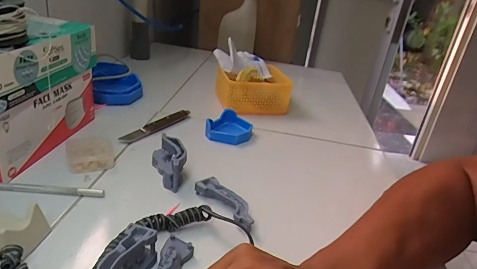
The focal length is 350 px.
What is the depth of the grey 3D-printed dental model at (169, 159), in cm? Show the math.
Edges: (176, 137), (165, 188)
Physical size across the view ≈ 6.6 cm
Apparent size = √((176 - 165)² + (188 - 137)²) = 52 px
Depth = focal length × physical size / apparent size = 350 × 6.6 / 52 = 44.4 cm
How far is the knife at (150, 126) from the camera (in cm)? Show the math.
Edges: (119, 141), (189, 111)
Physical size across the view ≈ 12.4 cm
Apparent size = √((189 - 119)² + (141 - 111)²) = 76 px
Depth = focal length × physical size / apparent size = 350 × 12.4 / 76 = 57.1 cm
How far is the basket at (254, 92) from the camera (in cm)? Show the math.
Edges: (215, 89), (292, 89)
Physical size across the view ≈ 15.4 cm
Apparent size = 292 - 215 = 77 px
Depth = focal length × physical size / apparent size = 350 × 15.4 / 77 = 70.0 cm
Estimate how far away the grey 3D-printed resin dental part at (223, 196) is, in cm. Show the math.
Edges: (197, 181), (254, 222)
Physical size across the view ≈ 8.2 cm
Apparent size = √((254 - 197)² + (222 - 181)²) = 70 px
Depth = focal length × physical size / apparent size = 350 × 8.2 / 70 = 41.0 cm
